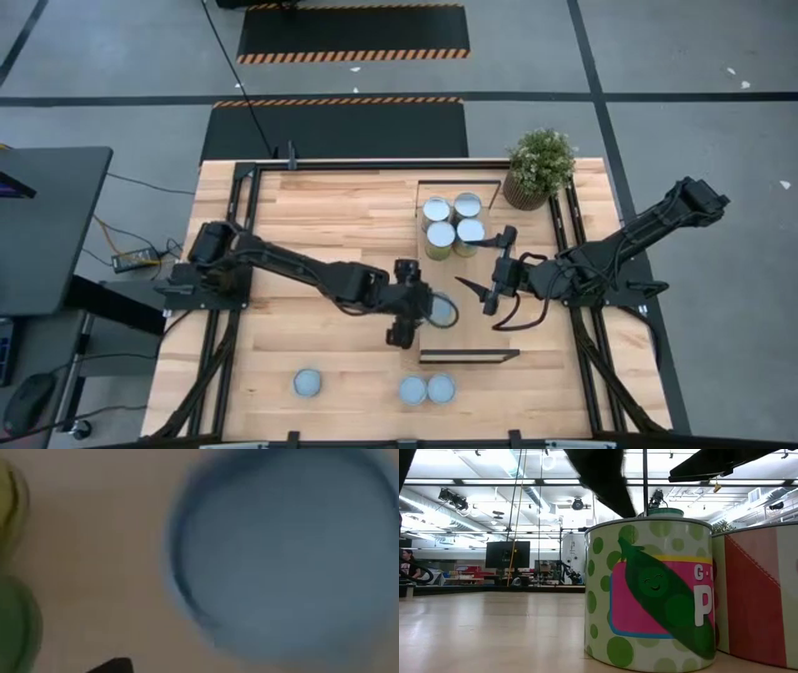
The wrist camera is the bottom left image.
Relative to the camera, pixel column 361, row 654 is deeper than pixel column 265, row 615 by 6.0 centimetres.
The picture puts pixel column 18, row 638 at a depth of 22.1 centimetres.
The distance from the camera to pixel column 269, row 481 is 12.7 centimetres.
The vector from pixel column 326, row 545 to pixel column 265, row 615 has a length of 2.4 centimetres.
